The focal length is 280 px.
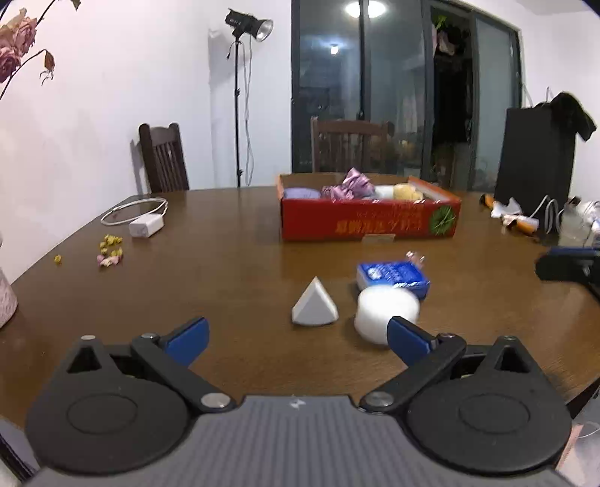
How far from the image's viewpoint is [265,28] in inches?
54.30

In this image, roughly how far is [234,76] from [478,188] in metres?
2.382

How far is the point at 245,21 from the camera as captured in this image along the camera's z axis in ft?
4.370

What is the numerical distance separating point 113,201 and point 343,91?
6.267ft

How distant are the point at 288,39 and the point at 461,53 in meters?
2.199

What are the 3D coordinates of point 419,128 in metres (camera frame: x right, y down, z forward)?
(1.041, -1.050, 2.096)

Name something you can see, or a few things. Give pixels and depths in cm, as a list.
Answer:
- black bag (533, 165): 53.4 cm
- blue tissue pack (392, 277): 29.7 cm
- white round sponge (384, 309): 23.7 cm
- white cone-shaped sponge (314, 304): 25.6 cm
- red cardboard box (369, 225): 44.3 cm

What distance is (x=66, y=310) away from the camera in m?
0.262

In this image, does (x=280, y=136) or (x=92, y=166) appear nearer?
(x=92, y=166)

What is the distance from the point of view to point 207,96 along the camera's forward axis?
1677mm

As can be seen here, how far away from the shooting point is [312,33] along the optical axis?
171.5cm

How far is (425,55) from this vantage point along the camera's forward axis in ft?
5.815

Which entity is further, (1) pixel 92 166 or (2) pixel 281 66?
(2) pixel 281 66

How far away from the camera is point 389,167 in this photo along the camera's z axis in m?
2.271

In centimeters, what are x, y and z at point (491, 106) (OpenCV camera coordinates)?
(181.2, -135.8, 192.1)

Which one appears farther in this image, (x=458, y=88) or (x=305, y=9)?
(x=458, y=88)

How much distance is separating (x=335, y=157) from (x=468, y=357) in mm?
1510

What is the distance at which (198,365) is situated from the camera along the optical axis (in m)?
0.216
